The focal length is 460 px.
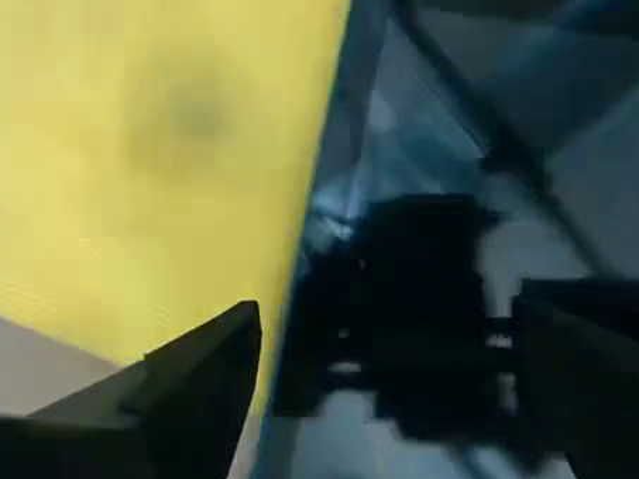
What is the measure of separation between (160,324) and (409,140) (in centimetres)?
9.1

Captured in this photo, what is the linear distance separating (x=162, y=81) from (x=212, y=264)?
2.28 inches

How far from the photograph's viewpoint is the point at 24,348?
15.5 cm

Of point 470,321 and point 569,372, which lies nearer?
point 569,372

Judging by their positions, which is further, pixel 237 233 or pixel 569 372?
pixel 237 233

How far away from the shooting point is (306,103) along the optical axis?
0.132 meters

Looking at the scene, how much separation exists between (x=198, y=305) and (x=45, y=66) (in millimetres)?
92

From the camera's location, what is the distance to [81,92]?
0.490ft

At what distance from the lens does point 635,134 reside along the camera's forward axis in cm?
11.0

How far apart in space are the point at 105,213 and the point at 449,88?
0.109m

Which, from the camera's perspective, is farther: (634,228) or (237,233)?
(237,233)

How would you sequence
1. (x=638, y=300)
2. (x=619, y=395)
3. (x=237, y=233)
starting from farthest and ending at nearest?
(x=237, y=233) → (x=638, y=300) → (x=619, y=395)

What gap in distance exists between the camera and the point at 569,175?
11.3 cm

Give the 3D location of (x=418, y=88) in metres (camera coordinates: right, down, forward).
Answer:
(0.027, -0.041, 0.124)

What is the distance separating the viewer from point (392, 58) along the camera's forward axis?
0.413 feet

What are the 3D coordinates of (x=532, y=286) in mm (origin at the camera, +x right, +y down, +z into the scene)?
(56, 12, 115)

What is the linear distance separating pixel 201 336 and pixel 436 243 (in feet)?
0.217

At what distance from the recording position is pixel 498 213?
118 millimetres

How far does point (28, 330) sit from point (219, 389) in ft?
0.344

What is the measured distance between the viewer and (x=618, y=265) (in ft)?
0.360

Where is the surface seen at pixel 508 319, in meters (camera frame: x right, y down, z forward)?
(0.050, 0.021, 0.116)

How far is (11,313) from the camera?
0.154 m

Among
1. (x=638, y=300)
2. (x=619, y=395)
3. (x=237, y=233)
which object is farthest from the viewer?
(x=237, y=233)
